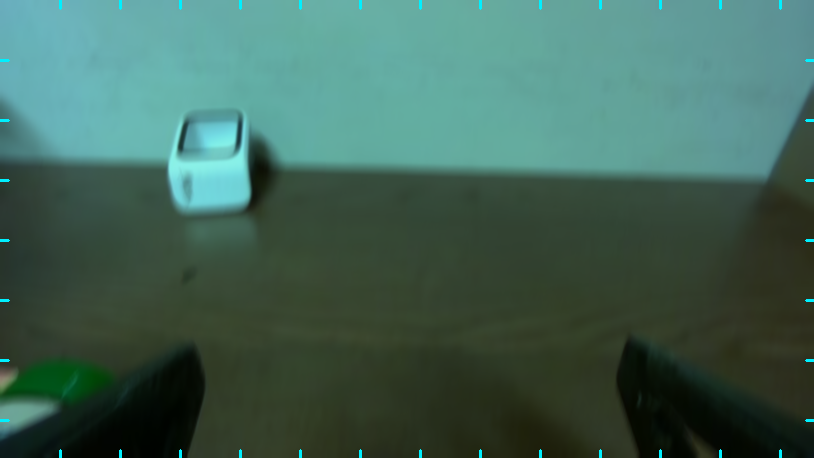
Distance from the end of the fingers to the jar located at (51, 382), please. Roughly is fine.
Around 217 millimeters.

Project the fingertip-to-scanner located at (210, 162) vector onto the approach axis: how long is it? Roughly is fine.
Around 383 millimeters.

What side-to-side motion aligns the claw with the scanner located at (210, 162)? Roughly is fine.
222 millimeters to the left.

